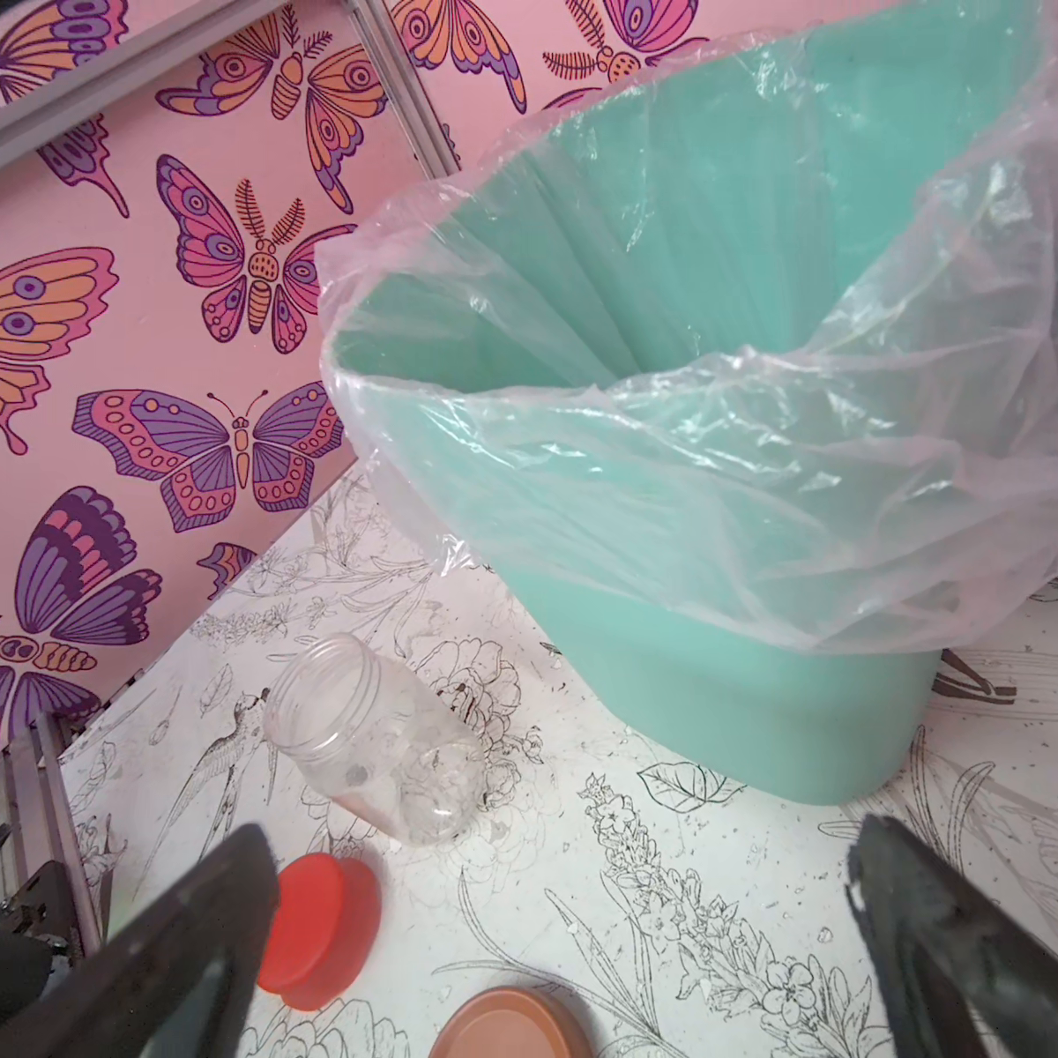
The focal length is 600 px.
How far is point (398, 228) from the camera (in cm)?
26.5
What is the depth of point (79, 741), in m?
0.582
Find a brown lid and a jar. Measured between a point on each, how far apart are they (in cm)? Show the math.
Brown lid: pixel (510, 1023), depth ≈ 27.6 cm
Jar: pixel (368, 733), depth ≈ 29.7 cm
Difference in the image plane ≈ 13.9 cm
Depth difference = 29.7 - 27.6 = 2.1 cm
Total distance = √(difference in the image plane² + depth difference²) = √(13.9² + 2.1²) = 14.1 cm
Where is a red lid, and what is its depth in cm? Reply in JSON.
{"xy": [322, 938], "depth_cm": 32.6}
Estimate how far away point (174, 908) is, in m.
0.075
